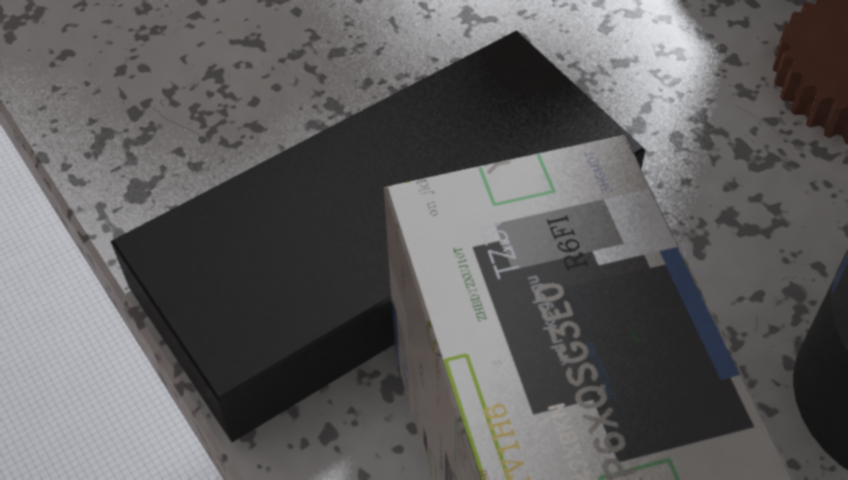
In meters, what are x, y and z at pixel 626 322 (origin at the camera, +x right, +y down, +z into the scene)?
(0.043, 0.017, 0.243)

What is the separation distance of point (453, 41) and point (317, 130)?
0.199 feet

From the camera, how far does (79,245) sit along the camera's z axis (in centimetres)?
37.6

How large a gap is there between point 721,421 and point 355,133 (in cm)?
15.6

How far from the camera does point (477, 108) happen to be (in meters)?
0.350

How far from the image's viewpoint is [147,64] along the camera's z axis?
0.398 meters

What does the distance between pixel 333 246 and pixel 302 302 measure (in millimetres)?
20

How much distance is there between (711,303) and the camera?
33.8cm

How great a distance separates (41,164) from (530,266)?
19.2cm

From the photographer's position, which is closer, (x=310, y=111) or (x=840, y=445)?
(x=840, y=445)

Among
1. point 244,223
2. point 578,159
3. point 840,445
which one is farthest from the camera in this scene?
point 244,223

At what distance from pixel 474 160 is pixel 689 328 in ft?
0.369

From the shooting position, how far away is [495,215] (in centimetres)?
26.0

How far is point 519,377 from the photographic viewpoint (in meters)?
0.236

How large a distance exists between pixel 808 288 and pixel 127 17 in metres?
0.248

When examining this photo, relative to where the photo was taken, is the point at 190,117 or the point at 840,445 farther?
the point at 190,117

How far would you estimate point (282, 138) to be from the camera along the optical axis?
0.377m

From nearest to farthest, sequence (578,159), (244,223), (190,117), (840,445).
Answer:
(578,159) < (840,445) < (244,223) < (190,117)

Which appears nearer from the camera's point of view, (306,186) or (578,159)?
(578,159)

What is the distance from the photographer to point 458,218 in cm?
26.0

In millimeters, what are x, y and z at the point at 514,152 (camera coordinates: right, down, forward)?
(27, -26, 340)

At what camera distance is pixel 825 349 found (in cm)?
29.4

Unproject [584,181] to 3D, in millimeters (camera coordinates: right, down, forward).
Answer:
(37, -13, 266)
